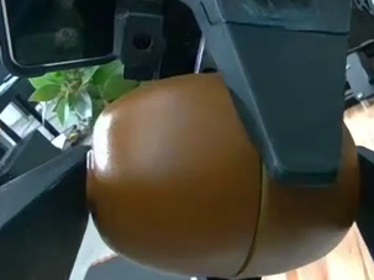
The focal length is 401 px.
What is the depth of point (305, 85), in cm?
7.5
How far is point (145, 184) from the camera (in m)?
0.079
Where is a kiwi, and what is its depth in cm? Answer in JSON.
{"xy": [214, 174], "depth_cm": 7.6}
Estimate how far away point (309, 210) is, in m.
0.080
